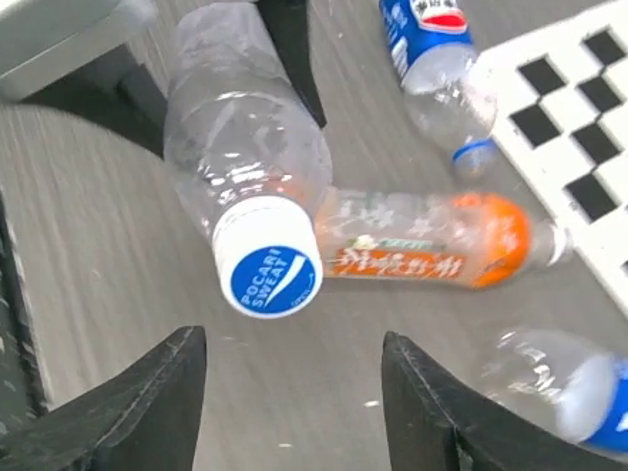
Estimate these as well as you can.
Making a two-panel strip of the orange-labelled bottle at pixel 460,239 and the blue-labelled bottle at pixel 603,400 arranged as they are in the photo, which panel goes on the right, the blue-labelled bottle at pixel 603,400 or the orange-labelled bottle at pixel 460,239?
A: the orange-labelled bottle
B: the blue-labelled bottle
B
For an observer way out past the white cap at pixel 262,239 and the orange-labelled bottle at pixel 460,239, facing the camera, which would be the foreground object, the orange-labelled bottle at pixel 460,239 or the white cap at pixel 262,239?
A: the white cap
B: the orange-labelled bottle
B
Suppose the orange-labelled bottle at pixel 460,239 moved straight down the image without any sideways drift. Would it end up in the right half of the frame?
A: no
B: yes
B
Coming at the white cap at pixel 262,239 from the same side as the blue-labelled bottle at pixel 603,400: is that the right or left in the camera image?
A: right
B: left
A
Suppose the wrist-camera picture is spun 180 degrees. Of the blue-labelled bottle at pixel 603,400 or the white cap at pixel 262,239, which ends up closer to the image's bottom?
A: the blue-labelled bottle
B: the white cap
B
